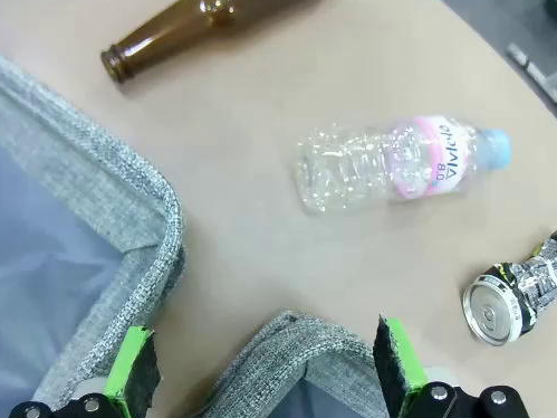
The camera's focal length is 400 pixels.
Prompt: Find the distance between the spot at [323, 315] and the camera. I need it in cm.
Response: It's roughly 26.7 centimetres from the lens.

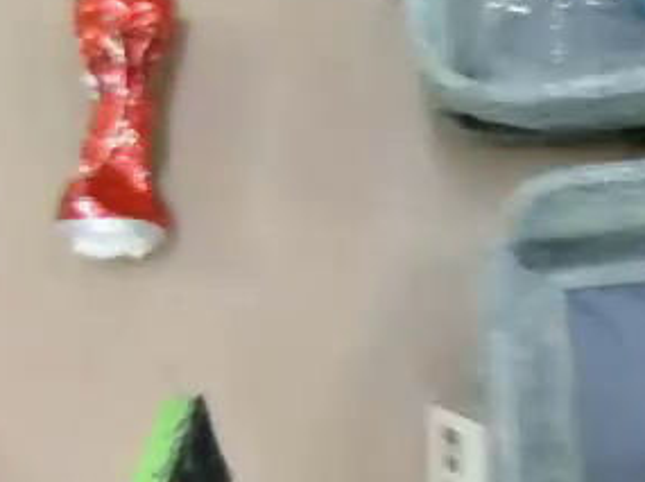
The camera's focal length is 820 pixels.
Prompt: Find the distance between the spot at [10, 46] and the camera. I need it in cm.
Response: It's roughly 42.5 centimetres from the lens.

